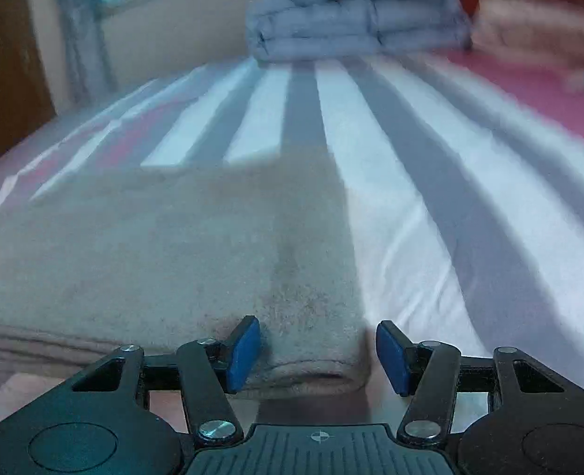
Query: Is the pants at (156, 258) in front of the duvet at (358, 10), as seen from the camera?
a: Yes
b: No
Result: a
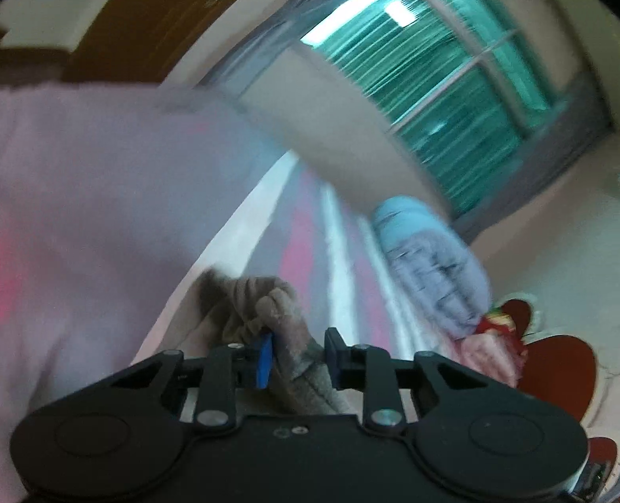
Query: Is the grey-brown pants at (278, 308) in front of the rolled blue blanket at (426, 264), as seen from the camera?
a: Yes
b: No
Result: a
